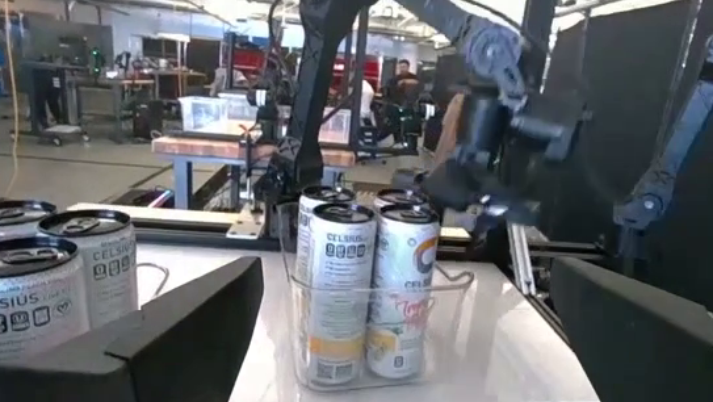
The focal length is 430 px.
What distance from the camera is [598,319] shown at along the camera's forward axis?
86 millimetres

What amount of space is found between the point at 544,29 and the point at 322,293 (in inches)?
20.43

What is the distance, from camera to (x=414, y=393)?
38.9 cm

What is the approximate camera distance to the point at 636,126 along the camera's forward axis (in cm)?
262.7

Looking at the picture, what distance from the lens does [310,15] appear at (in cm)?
57.0

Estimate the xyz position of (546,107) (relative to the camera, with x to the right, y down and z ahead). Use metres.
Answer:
(0.197, -0.097, 0.430)

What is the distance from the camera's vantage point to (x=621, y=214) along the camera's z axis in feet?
2.40

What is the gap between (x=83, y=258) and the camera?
270 millimetres

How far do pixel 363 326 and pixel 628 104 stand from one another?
3033 mm

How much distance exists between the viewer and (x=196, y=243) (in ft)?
2.25

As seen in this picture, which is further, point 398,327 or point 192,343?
point 398,327

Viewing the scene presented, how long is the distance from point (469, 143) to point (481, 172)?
0.107 ft

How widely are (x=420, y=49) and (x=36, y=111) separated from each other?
4.12 meters

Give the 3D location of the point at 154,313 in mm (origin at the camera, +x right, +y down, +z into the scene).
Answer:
(-34, 19, 73)

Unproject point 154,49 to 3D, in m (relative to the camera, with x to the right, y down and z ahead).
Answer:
(-2.143, -1.611, 4.594)

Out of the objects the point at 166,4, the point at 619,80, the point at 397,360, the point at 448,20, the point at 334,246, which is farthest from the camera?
the point at 166,4

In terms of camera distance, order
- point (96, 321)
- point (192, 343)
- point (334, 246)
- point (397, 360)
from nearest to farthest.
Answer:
point (192, 343)
point (96, 321)
point (334, 246)
point (397, 360)

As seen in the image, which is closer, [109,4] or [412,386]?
[412,386]

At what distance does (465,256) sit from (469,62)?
366mm

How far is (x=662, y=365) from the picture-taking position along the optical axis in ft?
0.23

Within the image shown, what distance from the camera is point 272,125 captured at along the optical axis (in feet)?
5.57

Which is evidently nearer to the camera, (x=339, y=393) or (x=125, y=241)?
(x=125, y=241)

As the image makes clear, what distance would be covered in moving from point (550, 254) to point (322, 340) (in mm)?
517
